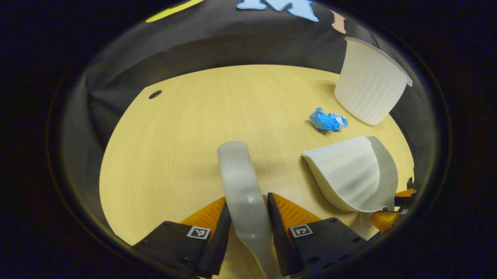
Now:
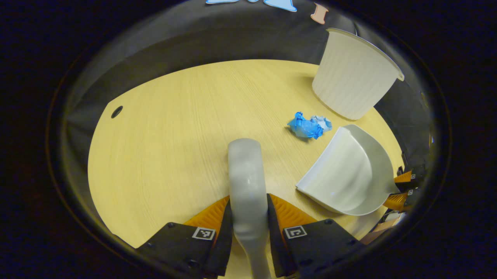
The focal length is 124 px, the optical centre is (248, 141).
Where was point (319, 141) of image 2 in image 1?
[336, 136]
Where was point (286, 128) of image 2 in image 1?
[307, 121]
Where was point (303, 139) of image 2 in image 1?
[321, 132]
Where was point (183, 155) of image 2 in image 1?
[216, 132]
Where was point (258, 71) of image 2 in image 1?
[287, 76]
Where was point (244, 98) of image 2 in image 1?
[273, 95]
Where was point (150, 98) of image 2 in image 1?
[188, 87]
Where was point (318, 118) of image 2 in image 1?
[336, 115]
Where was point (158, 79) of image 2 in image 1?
[195, 73]
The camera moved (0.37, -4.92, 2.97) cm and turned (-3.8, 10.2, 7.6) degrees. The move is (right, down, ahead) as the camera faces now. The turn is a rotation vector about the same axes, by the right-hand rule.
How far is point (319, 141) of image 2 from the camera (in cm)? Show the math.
Same point in image 1: (336, 136)
Lens distortion: too large to triangulate
Depth by eye ≈ 21.7 cm
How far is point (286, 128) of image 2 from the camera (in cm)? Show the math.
Same point in image 1: (307, 121)
Lens distortion: too large to triangulate
Depth by eye ≈ 22.5 cm
